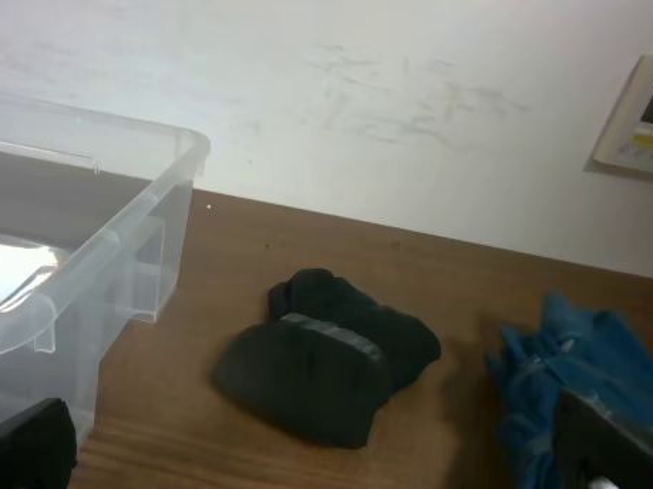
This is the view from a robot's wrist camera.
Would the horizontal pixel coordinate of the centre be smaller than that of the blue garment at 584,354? Yes
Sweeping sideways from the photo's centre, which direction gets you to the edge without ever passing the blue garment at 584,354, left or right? Left
